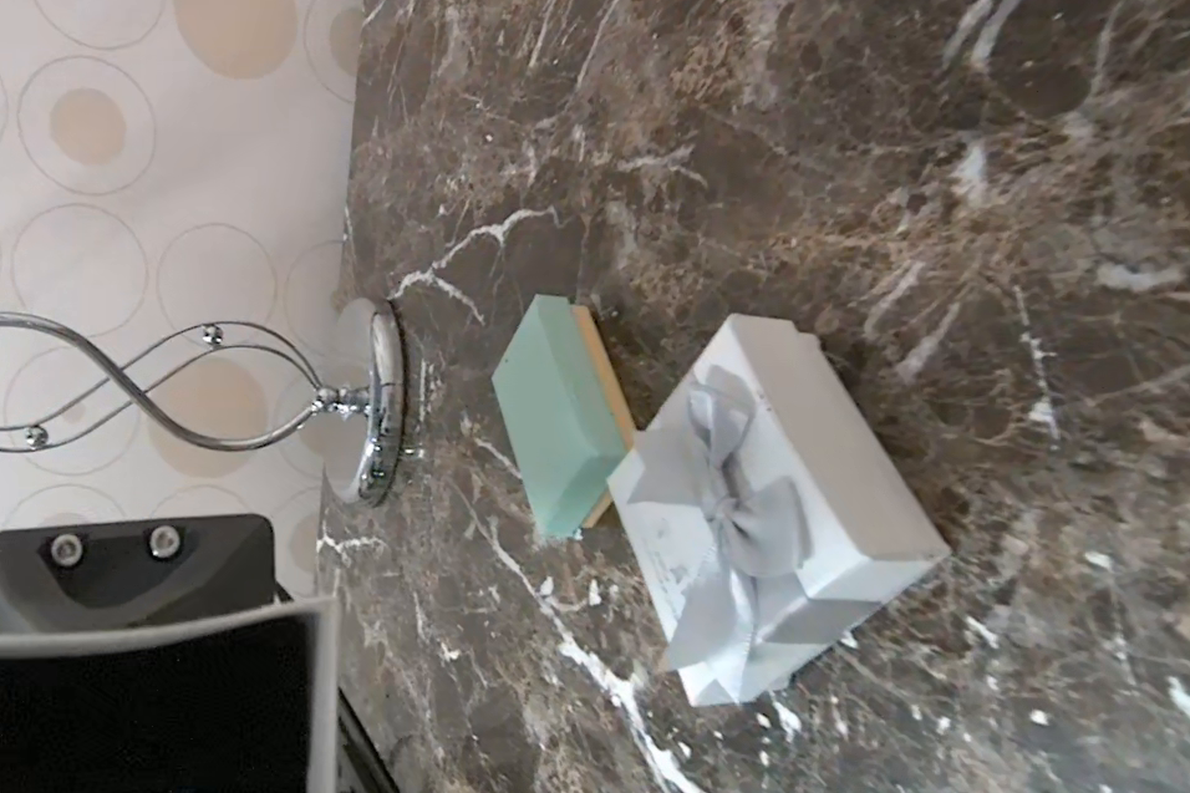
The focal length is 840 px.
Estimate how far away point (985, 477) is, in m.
0.202
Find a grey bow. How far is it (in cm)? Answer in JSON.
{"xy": [744, 586], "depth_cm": 21.4}
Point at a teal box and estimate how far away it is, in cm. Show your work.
Location: (545, 379)
Edge pixels: (524, 314), (591, 512)
Apparent size = sqrt((591 - 524)^2 + (512 - 314)^2) = 209 px
Actual size ≈ 8.3 cm
Depth = focal length * actual size / apparent size = 840 * 8.3 / 209 = 33.4 cm
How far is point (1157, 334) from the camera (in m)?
0.171
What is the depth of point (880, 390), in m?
0.231
